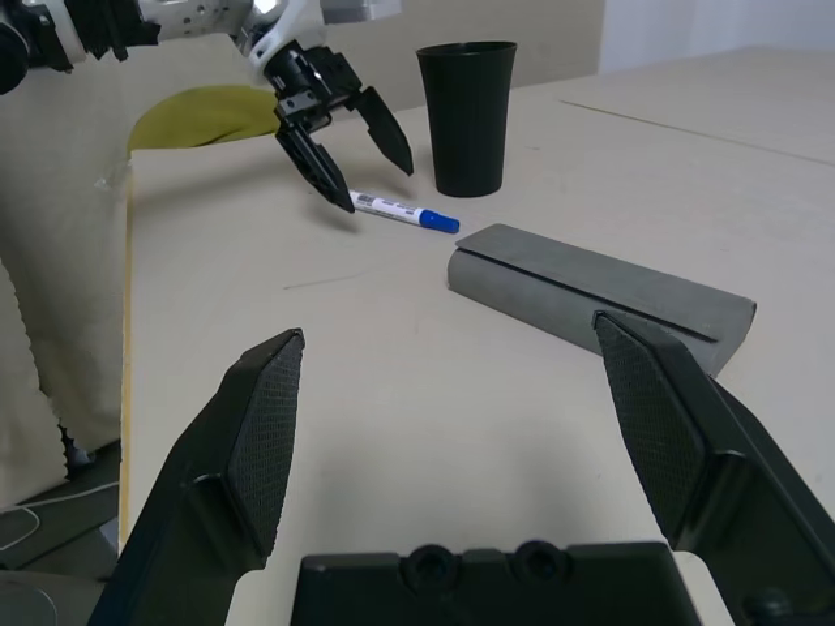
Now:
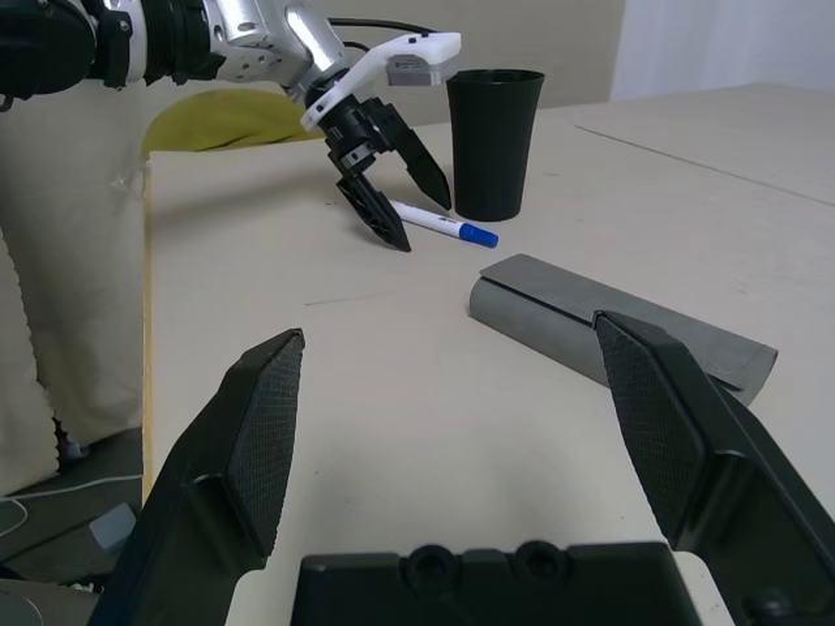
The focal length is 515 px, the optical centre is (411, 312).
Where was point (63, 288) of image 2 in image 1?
[59, 296]
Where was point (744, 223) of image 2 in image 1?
[729, 184]
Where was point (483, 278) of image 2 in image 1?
[460, 249]
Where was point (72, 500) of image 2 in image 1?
[82, 505]
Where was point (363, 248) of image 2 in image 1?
[339, 230]
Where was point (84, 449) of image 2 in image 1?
[91, 454]
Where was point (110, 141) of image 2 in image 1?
[95, 145]
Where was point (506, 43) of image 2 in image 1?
[489, 23]
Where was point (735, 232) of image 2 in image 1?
[720, 193]
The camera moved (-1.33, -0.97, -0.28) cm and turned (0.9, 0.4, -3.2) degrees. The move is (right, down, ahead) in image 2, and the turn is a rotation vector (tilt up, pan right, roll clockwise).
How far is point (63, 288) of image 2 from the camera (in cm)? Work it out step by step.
In image 1: (59, 296)
Lens distortion: small
Without the rotation = (59, 296) rotated by (-0.9, -0.4, 3.2) degrees = (55, 284)
Shift in x = 55 - 63 = -8 px, too small to triangulate
Estimated depth: about 103.2 cm
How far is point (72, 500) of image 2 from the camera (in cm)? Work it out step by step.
In image 1: (82, 505)
Lens distortion: small
Without the rotation = (82, 505) rotated by (-0.9, -0.4, 3.2) degrees = (64, 496)
Shift in x = 64 - 72 = -8 px, too small to triangulate
Estimated depth: about 110.7 cm
